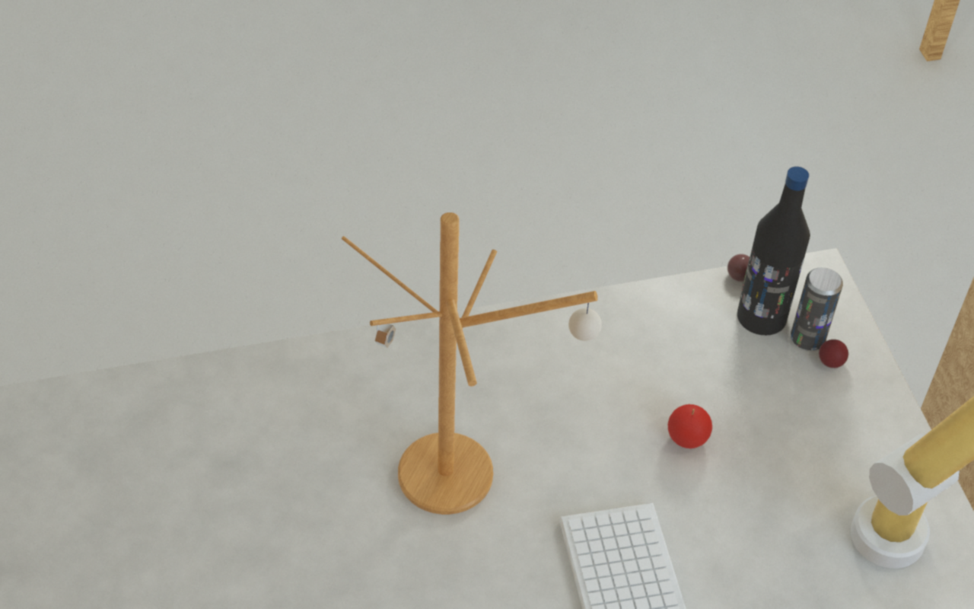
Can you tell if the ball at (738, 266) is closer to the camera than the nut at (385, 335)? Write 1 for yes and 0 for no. 0
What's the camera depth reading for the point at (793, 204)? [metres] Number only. 2.14
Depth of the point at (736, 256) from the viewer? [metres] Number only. 2.37
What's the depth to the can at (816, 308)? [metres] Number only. 2.23
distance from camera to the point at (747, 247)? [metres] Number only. 3.33
